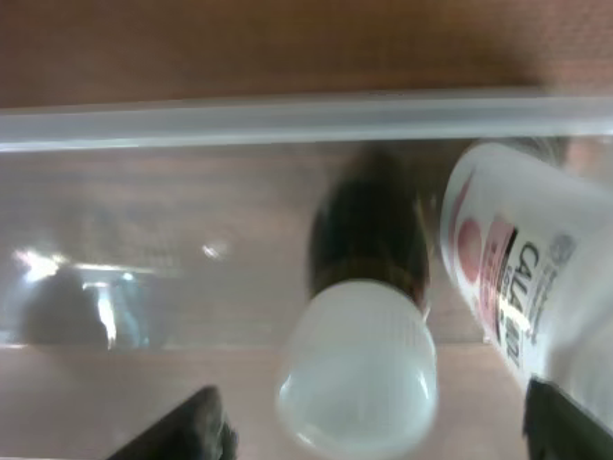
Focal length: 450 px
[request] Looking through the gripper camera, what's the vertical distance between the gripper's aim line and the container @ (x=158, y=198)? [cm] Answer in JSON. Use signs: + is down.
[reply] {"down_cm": -0.8}
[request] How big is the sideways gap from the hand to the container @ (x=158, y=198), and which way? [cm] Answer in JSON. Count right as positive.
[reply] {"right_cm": -8.9}
